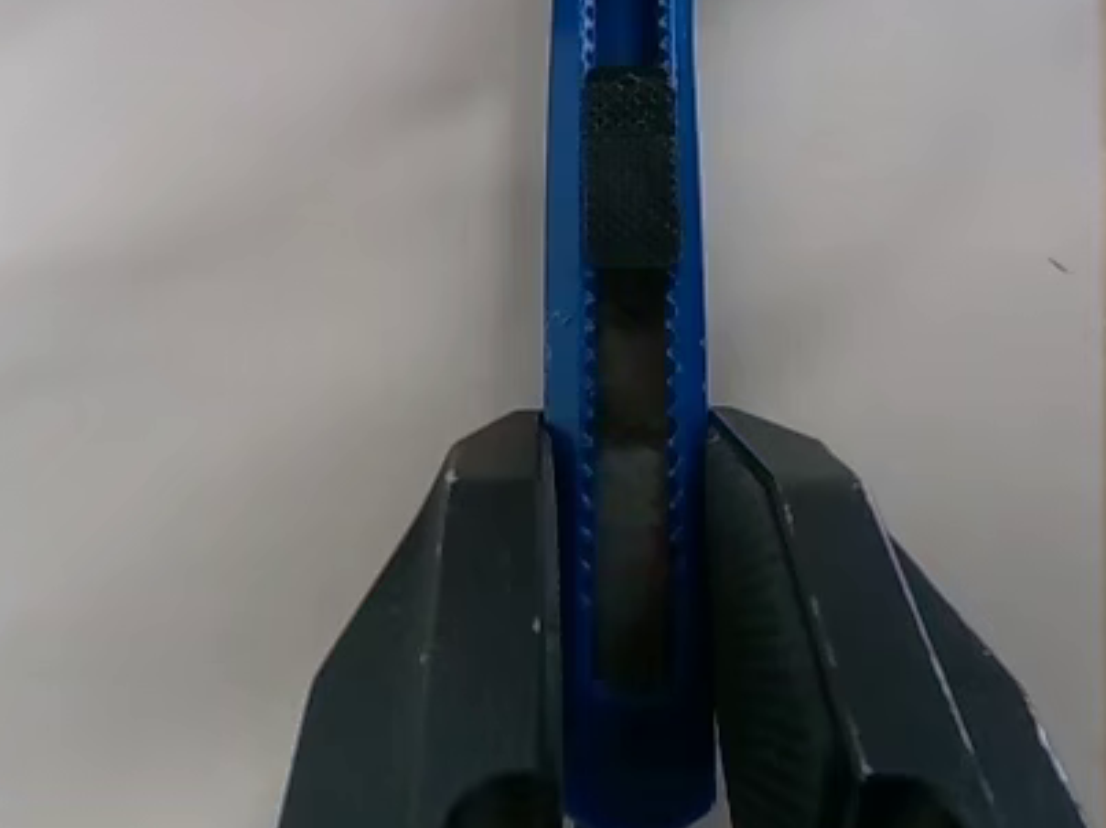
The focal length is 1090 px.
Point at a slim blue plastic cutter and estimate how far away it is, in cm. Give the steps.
Pixel: (627, 308)
Edges: (548, 314), (704, 311)
Size in the image = √((704 - 548)² + (314 - 311)²) = 156 px
Real size ≈ 1.4 cm
Depth = focal length × real size / size in the image = 1090 × 1.4 / 156 = 9.8 cm
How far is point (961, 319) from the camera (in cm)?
10.6
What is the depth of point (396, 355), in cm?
10.8
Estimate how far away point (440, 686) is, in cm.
6.3
